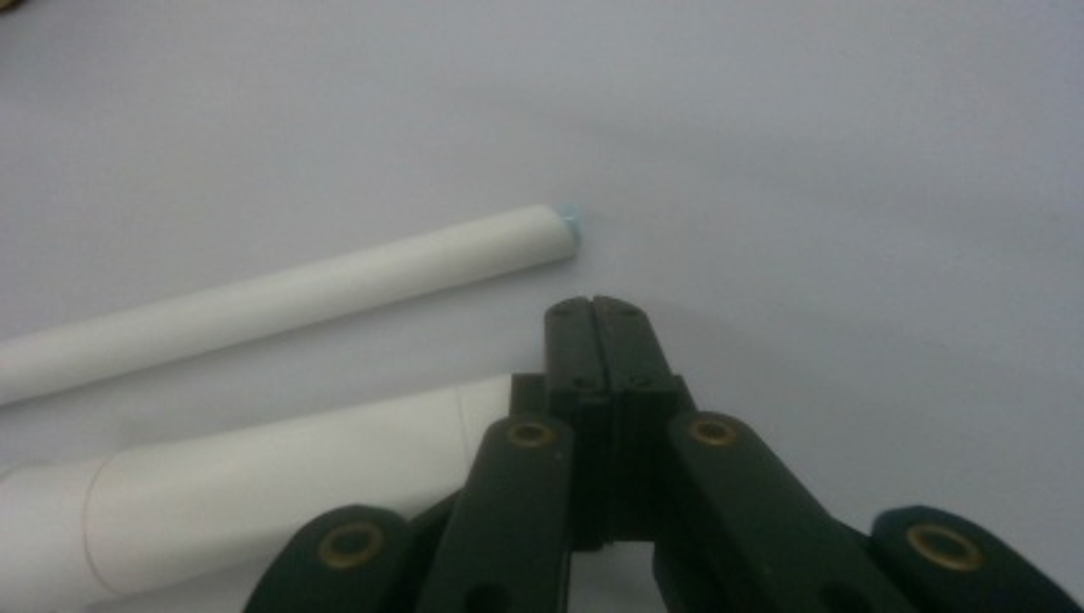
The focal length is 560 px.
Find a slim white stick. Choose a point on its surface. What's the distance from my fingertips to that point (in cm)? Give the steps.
Where the fingertips would meet: pixel (585, 339), depth ≈ 11.2 cm
Slim white stick: pixel (85, 351), depth ≈ 11.2 cm
Ahead = object depth - fingertip depth = 11.2 - 11.2 = 0.0 cm
Right of the fingertips ≈ -10.1 cm
Down from the fingertips ≈ 0.3 cm
Total distance = sqrt(ahead^2 + right^2 + down^2) = sqrt(0.0^2 + (-10.1)^2 + 0.3^2) = 10.1 cm
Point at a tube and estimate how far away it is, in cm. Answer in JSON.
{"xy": [134, 519], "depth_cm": 8.3}
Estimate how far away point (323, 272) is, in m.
0.116
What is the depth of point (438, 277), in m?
0.118
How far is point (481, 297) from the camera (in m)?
0.124
